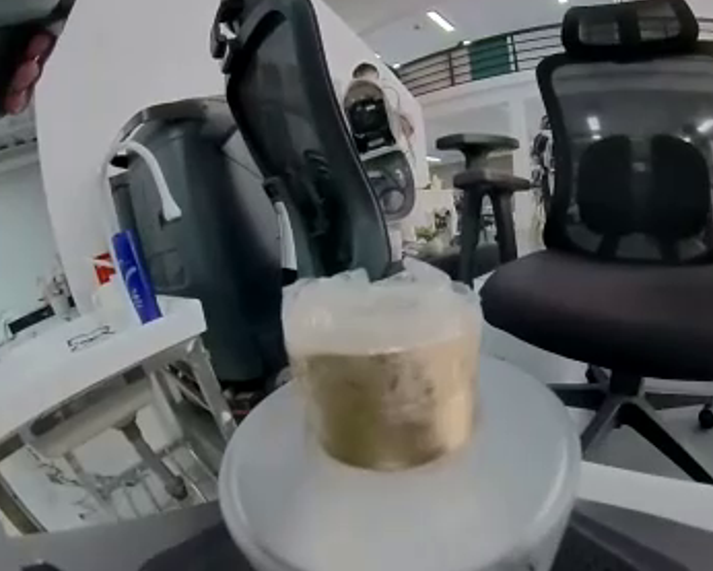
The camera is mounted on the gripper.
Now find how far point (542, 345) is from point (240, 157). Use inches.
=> 39.3in
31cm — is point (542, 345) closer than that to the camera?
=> no
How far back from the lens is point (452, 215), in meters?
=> 4.141m
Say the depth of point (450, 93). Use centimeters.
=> 561.0cm
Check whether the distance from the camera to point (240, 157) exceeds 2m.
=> no
